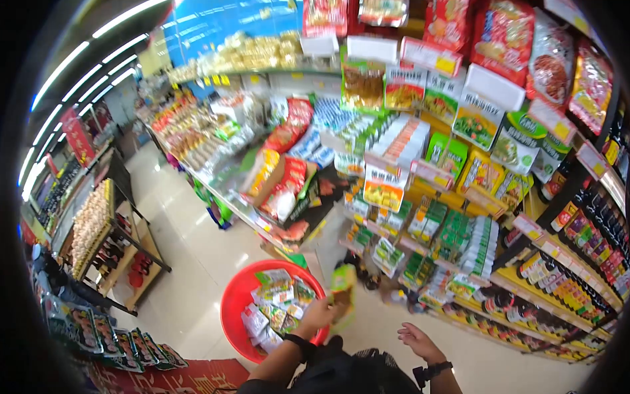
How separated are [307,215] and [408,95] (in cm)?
59.6

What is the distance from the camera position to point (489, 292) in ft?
2.11

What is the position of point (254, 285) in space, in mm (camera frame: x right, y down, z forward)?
(-321, 457, 968)

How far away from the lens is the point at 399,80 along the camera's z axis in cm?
43.5

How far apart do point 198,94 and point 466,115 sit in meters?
2.80

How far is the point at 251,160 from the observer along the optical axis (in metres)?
1.10

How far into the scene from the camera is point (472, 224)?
1.984 ft

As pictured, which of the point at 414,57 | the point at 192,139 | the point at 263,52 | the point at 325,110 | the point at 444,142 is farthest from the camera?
the point at 192,139

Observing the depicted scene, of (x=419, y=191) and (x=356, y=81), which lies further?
(x=419, y=191)

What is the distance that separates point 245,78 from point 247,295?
1.66 metres

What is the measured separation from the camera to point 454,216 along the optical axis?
2.103 ft

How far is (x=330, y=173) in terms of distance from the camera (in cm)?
100.8

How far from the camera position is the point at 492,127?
316 millimetres

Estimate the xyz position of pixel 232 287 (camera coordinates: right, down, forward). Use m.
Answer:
(-0.386, 0.412, 0.829)

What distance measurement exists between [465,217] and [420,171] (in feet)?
1.48

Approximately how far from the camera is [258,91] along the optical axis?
1489 millimetres

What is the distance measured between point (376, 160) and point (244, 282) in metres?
0.82

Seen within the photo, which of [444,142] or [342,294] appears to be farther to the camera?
[342,294]

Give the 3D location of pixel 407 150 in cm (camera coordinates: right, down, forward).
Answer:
(24.1, -12.5, 49.3)

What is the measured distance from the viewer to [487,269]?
0.48 meters

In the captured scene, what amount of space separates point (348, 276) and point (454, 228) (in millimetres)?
425

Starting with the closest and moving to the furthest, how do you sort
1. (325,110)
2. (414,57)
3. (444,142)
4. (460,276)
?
1. (414,57)
2. (444,142)
3. (460,276)
4. (325,110)

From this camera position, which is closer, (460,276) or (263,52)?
(460,276)
